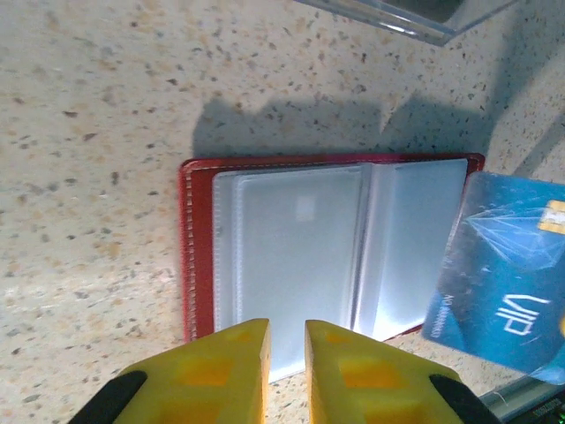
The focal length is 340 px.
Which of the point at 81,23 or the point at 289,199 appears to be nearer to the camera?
the point at 81,23

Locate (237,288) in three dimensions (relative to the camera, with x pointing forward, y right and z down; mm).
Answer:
(131, -17, 29)

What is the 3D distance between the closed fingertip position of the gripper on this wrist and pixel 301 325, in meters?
0.060

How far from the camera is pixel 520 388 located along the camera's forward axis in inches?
12.46

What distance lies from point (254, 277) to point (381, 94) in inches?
3.69

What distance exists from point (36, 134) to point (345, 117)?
0.108 m

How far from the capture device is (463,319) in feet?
0.475

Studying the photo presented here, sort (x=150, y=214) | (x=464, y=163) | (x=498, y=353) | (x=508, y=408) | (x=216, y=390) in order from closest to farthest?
(x=216, y=390) < (x=150, y=214) < (x=498, y=353) < (x=464, y=163) < (x=508, y=408)

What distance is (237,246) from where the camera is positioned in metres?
0.126

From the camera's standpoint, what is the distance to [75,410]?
126mm

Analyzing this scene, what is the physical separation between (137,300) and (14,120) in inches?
2.70

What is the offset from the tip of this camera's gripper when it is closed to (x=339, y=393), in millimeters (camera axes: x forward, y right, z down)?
(-36, 8, -4)

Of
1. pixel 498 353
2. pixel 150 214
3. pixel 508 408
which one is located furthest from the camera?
pixel 508 408

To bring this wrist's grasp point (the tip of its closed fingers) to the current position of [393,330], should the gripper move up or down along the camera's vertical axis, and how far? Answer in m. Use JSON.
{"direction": "down", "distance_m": 0.030}

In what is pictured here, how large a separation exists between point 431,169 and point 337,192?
0.176 feet

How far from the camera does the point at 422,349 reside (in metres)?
0.222

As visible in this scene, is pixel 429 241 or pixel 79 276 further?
pixel 429 241

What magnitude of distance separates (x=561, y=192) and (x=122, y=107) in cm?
16.0

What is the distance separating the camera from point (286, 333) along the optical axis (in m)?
0.148

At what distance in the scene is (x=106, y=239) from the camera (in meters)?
0.114

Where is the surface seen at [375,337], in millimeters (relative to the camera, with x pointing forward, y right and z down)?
(177, 48, 65)

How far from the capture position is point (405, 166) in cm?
15.2

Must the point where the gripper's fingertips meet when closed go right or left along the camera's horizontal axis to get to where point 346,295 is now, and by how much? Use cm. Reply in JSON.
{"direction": "right", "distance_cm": 2.8}

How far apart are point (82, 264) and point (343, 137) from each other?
0.357ft

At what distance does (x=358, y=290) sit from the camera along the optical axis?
161 millimetres

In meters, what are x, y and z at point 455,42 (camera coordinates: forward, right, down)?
(0.157, 0.080, -0.078)

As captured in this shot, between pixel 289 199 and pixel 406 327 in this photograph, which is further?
pixel 406 327
